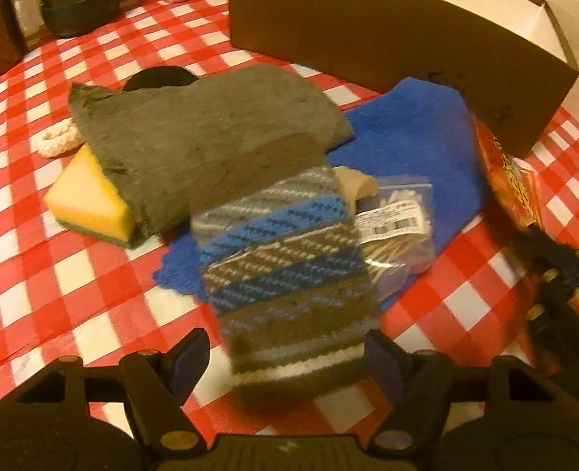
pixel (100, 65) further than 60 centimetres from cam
No
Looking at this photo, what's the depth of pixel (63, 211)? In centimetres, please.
Approx. 21.6 centimetres
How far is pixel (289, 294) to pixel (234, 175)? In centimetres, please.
Approx. 7.6 centimetres
